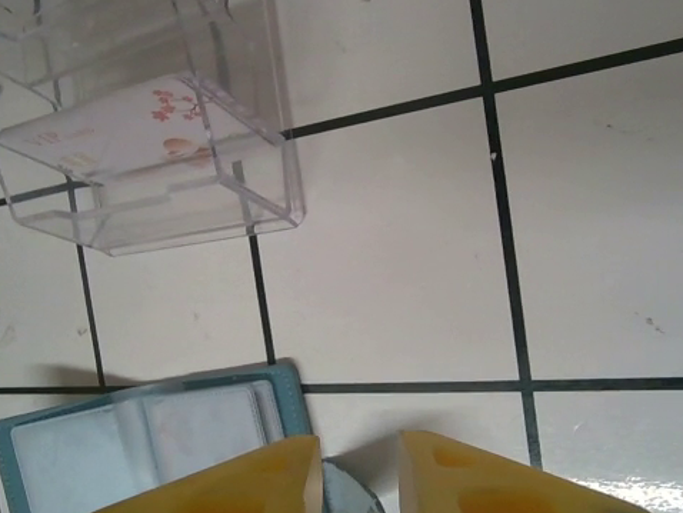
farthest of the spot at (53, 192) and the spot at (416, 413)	The spot at (53, 192).
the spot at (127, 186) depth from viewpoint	25 centimeters.
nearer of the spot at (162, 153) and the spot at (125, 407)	The spot at (162, 153).
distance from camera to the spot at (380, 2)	20 centimeters.
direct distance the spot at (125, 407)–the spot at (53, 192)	11 centimeters.
